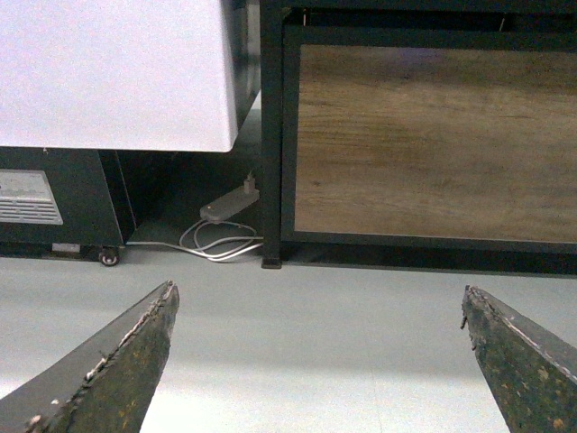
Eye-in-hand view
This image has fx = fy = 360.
> What's the depth to the point at (549, 156) in cm? Digits only.
69.6
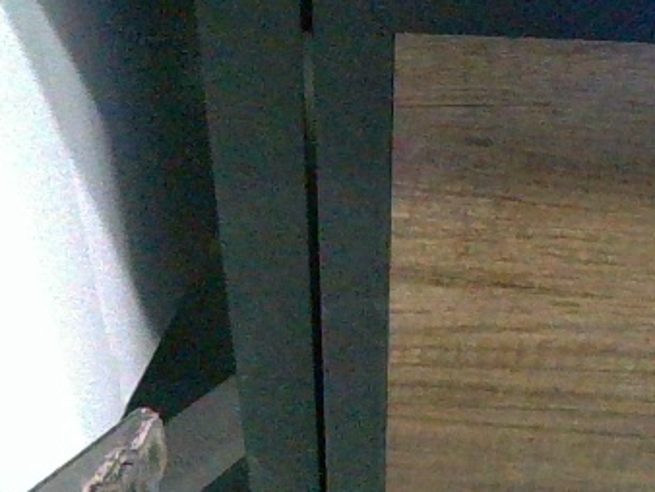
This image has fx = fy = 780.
> What's the depth to the point at (378, 61) in cm? Digits only.
24.4
